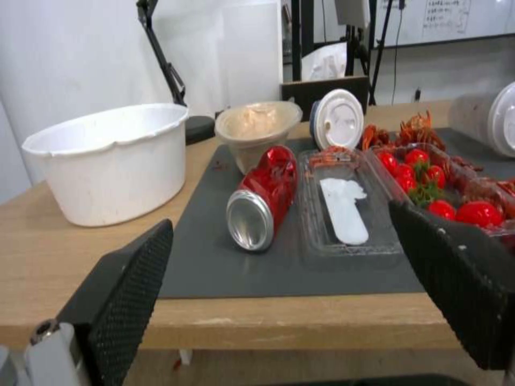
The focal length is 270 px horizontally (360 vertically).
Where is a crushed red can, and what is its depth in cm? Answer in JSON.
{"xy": [258, 205], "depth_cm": 26.6}
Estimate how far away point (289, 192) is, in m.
0.333
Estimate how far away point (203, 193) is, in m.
0.420
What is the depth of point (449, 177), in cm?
34.1
